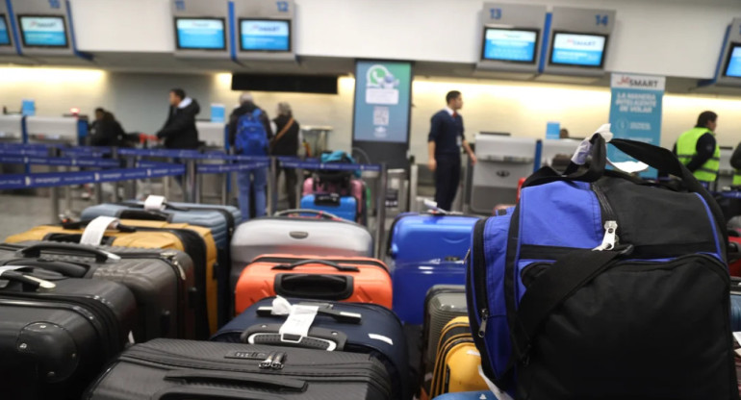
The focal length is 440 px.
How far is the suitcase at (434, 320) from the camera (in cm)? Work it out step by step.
Edge pixels: (436, 284), (427, 396)
Physical size ≈ 39.6 cm
Size in pixels = √((436 - 427)² + (396 - 284)²) = 112 px
Depth = focal length · physical size / size in pixels = 440 · 39.6 / 112 = 155.6 cm
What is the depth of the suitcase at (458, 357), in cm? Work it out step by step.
Edge pixels: (458, 316), (458, 392)
Physical size ≈ 21.3 cm
Size in pixels = 392 - 316 = 76 px
Depth = focal length · physical size / size in pixels = 440 · 21.3 / 76 = 123.3 cm
